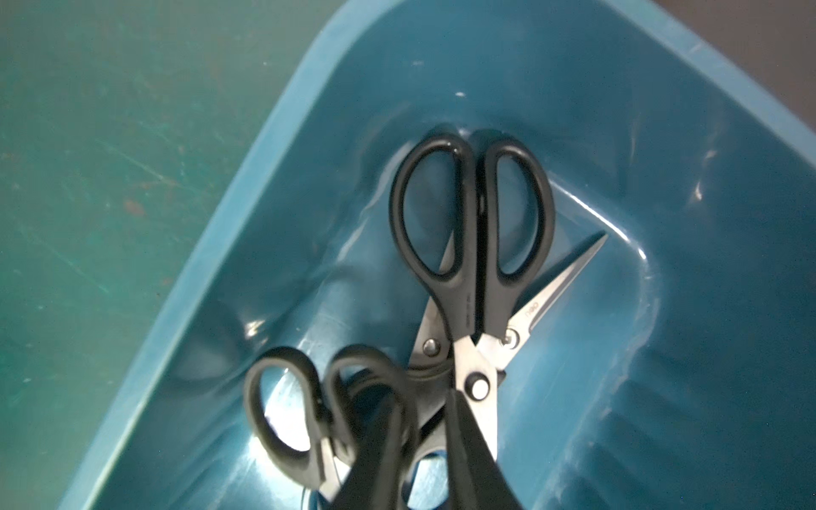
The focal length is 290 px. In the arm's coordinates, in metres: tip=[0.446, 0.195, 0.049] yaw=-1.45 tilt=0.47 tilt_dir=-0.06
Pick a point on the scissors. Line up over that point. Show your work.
Scissors: pixel (335, 429)
Going straight down, the gripper lands at: (414, 413)
Gap right in the picture ≈ -0.025 m
Gap up in the picture ≈ -0.002 m
Picture right, in the arm's axes = (cos(yaw), sin(yaw)) = (cos(-1.45), sin(-1.45)) = (0.121, -0.993)
Picture up, in the arm's axes = (-sin(yaw), cos(yaw)) = (0.993, 0.121)
Move = gap right * picture right + gap up * picture up = -0.025 * (0.121, -0.993) + (-0.002) * (0.993, 0.121) = (-0.005, 0.025) m
Goal = tip + move = (0.446, 0.195) + (-0.005, 0.025) = (0.441, 0.220) m
Length of the move = sqrt((-0.005)^2 + 0.025^2) = 0.025 m
Lined up before the move (within 0.02 m)? 0.025 >= 0.02, so no
